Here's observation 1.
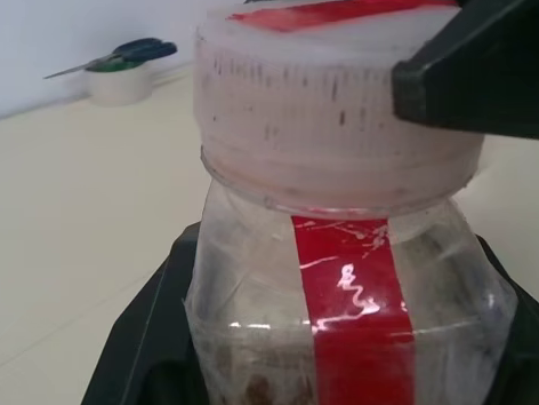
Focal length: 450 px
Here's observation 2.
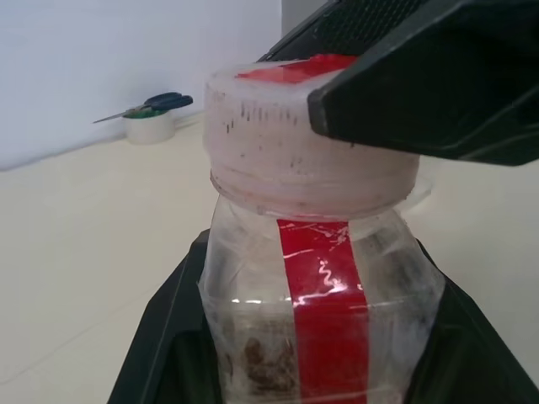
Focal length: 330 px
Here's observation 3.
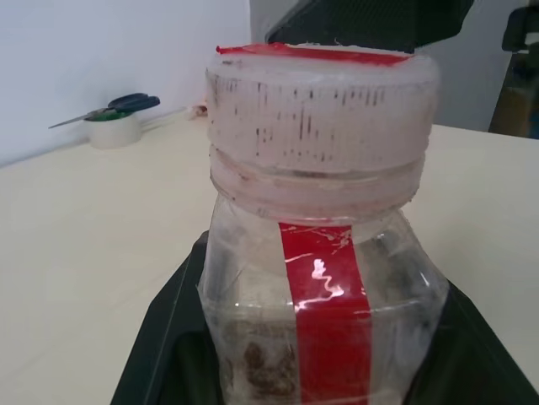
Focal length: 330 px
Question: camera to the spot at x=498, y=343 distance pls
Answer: 6.3 cm

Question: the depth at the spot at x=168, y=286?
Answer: 7.1 cm

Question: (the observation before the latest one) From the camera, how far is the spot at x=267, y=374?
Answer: 5.9 cm

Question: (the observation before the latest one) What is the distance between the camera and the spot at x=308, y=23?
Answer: 7.1 cm

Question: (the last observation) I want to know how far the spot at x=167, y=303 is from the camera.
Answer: 6.7 cm

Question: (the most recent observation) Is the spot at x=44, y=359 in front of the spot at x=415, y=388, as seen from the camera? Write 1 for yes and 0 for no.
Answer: 0

